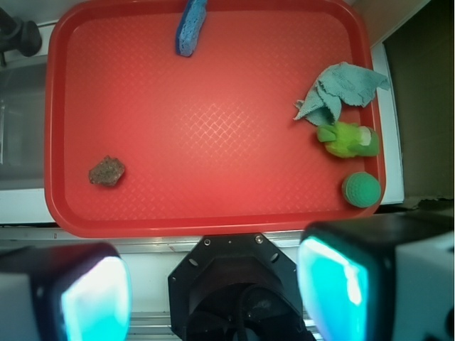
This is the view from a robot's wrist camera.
To fit around the ball, the fingers should spread 40 millimeters.
A grasp on the plush requires a jaw opening of about 39 millimeters.
Measured from the camera, the ball is 254 millimeters away.
